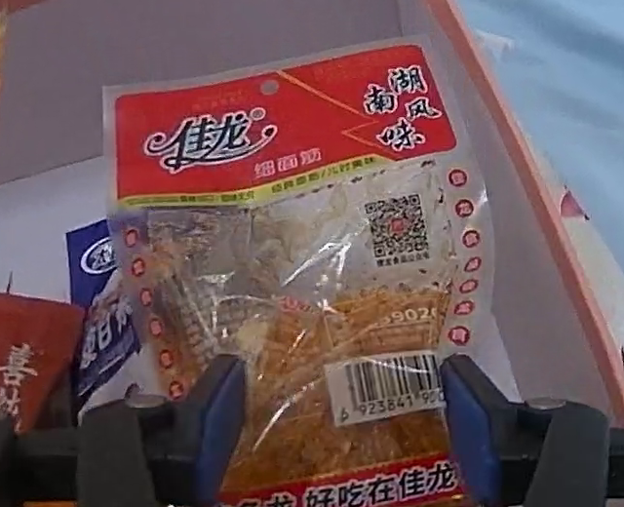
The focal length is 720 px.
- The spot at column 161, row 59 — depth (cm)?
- Roughly 32.9cm.
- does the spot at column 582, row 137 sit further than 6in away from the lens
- Yes.
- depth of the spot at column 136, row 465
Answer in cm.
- Roughly 8.0cm.
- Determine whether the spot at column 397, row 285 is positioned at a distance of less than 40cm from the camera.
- Yes.
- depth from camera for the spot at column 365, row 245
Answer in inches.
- Roughly 6.6in.
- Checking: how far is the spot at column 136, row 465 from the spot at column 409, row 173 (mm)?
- Roughly 115mm.
